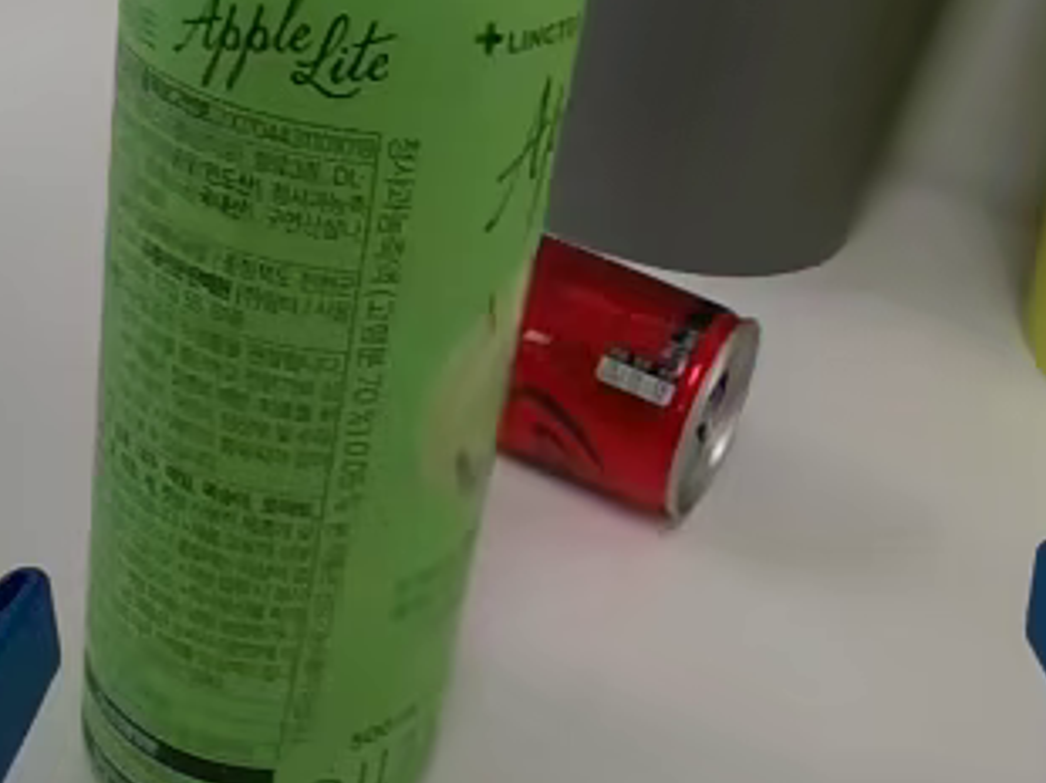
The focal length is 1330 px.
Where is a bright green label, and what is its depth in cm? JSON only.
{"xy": [328, 210], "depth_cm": 16.5}
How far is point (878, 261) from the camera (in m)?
0.501
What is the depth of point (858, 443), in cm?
37.9
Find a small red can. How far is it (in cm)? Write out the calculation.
Location: (602, 376)
Edges: (581, 481), (661, 281)
Apparent span = √((661 - 581)² + (481 - 281)²) = 215 px
Actual span ≈ 5.2 cm
Depth = focal length × actual span / apparent span = 1330 × 5.2 / 215 = 32.2 cm
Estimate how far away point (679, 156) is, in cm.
44.2
